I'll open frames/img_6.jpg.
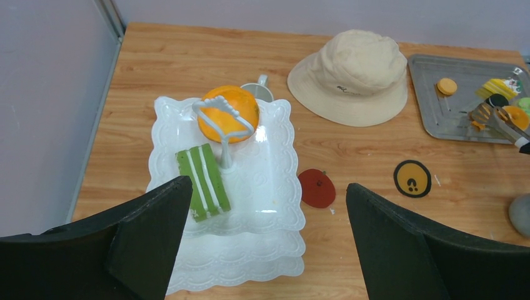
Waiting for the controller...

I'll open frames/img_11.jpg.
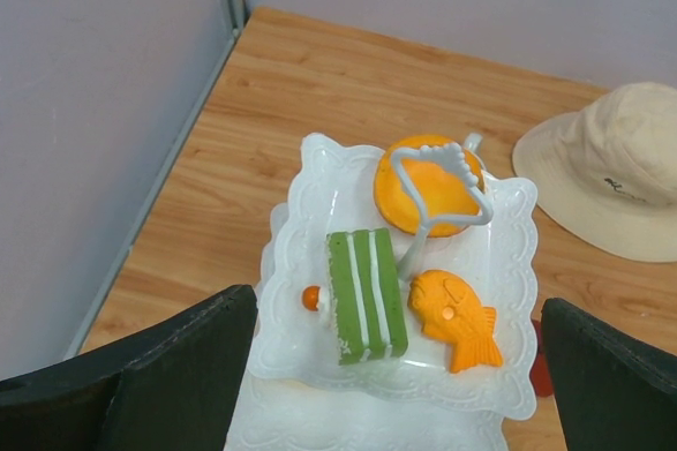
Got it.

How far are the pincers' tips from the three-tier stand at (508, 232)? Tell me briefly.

Something like 165 mm.

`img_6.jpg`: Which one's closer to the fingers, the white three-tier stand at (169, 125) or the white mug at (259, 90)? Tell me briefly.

It would be the white three-tier stand.

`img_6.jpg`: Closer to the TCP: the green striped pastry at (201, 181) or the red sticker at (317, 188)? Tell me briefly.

Go with the green striped pastry.

